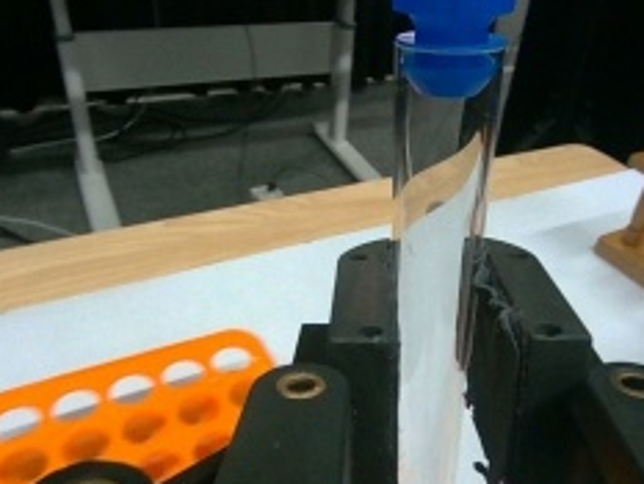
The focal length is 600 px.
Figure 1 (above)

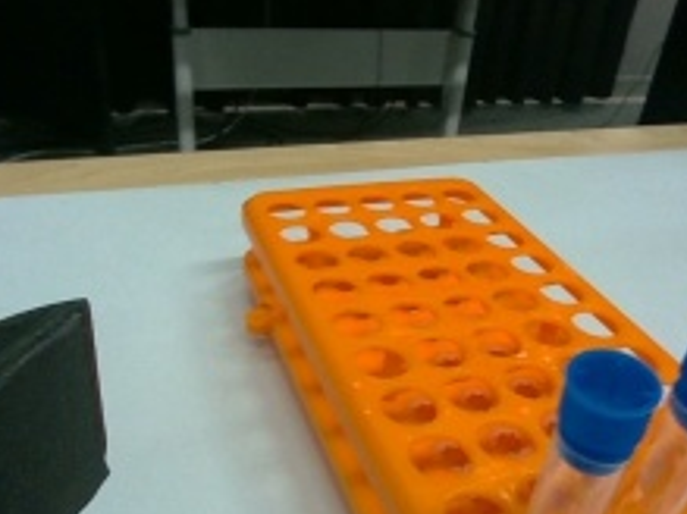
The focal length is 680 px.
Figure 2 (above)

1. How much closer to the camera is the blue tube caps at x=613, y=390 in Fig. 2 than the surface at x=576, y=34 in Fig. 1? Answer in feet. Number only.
4
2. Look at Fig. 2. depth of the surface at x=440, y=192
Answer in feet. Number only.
1
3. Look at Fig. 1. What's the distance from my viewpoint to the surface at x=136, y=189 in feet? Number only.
6
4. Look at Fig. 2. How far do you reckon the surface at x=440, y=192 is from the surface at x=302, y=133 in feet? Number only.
6
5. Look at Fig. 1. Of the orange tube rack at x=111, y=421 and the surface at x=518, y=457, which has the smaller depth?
surface at x=518, y=457
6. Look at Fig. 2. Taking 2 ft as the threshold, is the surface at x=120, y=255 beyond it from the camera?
no
